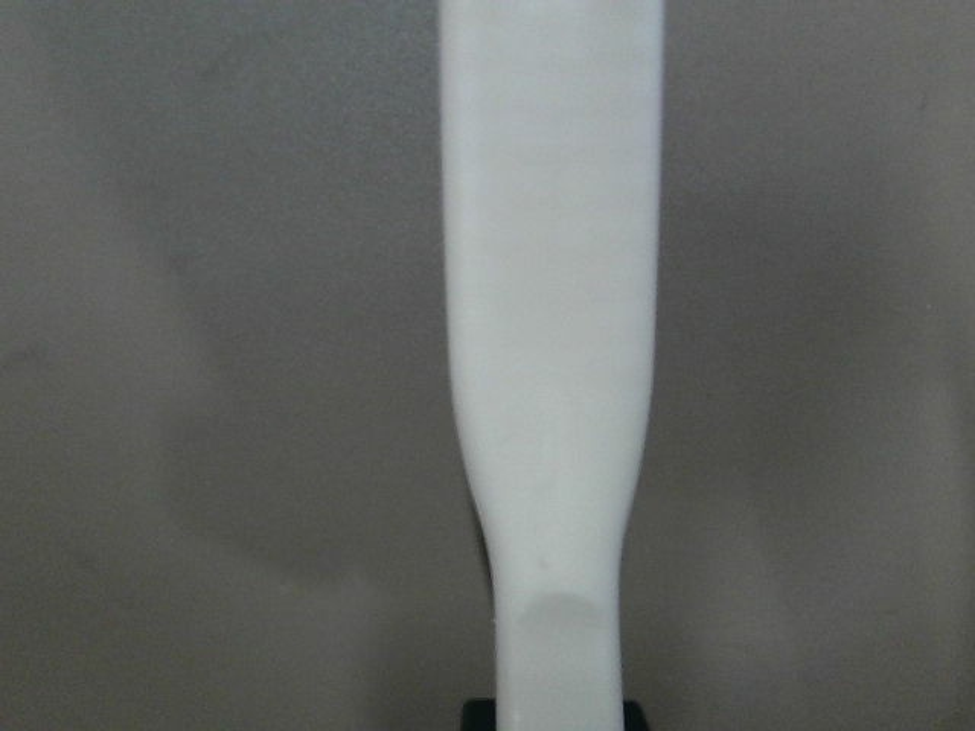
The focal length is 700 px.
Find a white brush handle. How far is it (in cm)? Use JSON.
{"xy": [550, 82], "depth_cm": 11.9}
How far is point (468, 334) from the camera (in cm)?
12.4
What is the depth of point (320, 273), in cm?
18.4
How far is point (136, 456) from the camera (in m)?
0.189
